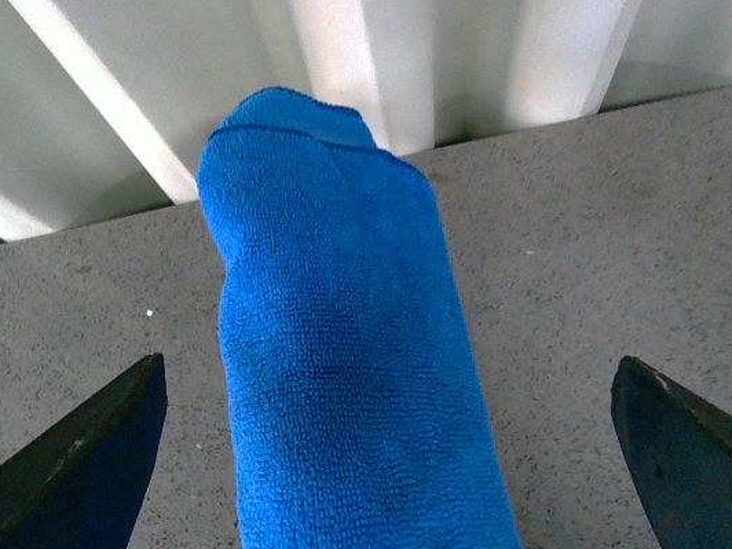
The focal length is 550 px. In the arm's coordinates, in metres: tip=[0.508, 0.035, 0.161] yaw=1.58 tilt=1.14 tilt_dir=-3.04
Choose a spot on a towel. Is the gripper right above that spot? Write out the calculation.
Towel: at (368, 474)
Going straight down, the gripper lands at: (410, 480)
Offset right in the image ≈ -0.013 m
Offset up in the image ≈ 0.000 m
Image right, in the arm's axes = (cos(yaw), sin(yaw)) = (cos(1.58), sin(1.58)) = (-0.009, 1.000)
Image up, in the arm's axes = (-sin(yaw), cos(yaw)) = (-1.000, -0.009)
Move = offset right × image right + offset up × image up = -0.013 × (-0.009, 1.000) + 0.000 × (-1.000, -0.009) = (0.000, -0.013) m
Goal = tip + move = (0.508, 0.035) + (0.000, -0.013) = (0.508, 0.022) m
Distance to move = √(0.000² + (-0.013)²) = 0.013 m
Lined up (within 0.02 m)? 0.013 < 0.02, so yes
